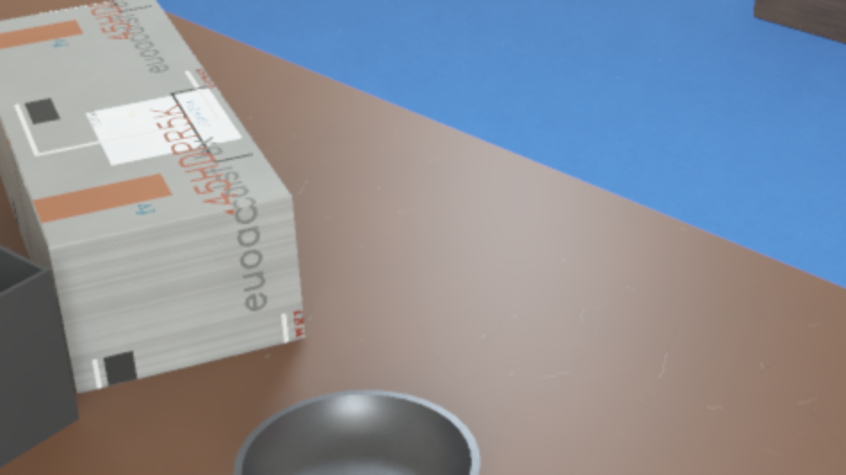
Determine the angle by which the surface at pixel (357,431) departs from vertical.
52 deg
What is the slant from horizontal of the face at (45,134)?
0 deg
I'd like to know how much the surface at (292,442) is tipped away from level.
44 deg
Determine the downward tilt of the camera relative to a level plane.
30 deg
